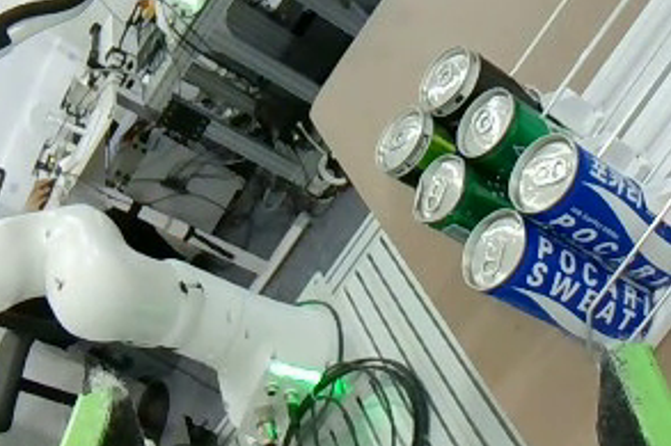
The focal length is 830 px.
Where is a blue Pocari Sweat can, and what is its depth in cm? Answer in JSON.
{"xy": [569, 193], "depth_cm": 46.8}
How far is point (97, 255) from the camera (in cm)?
86.8
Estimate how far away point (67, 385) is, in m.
3.274
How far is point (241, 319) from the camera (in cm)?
100.9
